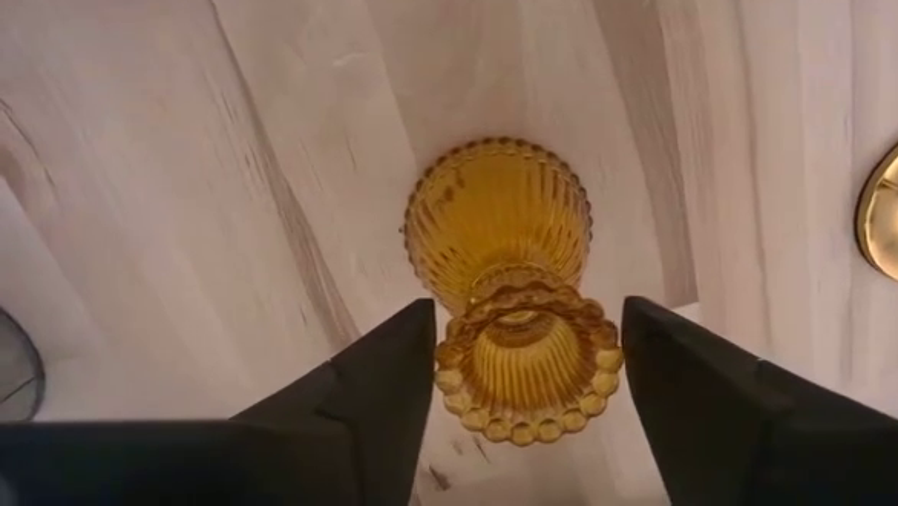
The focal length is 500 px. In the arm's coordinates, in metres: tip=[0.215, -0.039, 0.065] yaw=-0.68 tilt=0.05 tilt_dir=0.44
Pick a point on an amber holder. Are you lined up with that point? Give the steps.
Amber holder: pixel (514, 299)
Going straight down, the gripper lands at: (534, 317)
Error right in the image ≈ -0.006 m
Error up in the image ≈ 0.008 m
Image right, in the arm's axes = (cos(yaw), sin(yaw)) = (cos(-0.68), sin(-0.68)) = (0.778, -0.629)
Image up, in the arm's axes = (-sin(yaw), cos(yaw)) = (0.629, 0.778)
Move = error right × image right + error up × image up = -0.006 × (0.778, -0.629) + 0.008 × (0.629, 0.778) = (0.000, 0.010) m
Target = tip + move = (0.215, -0.039) + (0.000, 0.010) = (0.215, -0.029) m
Length of the move = √(0.000² + 0.010²) = 0.010 m
Lined up (within 0.02 m)? 0.010 < 0.02, so yes
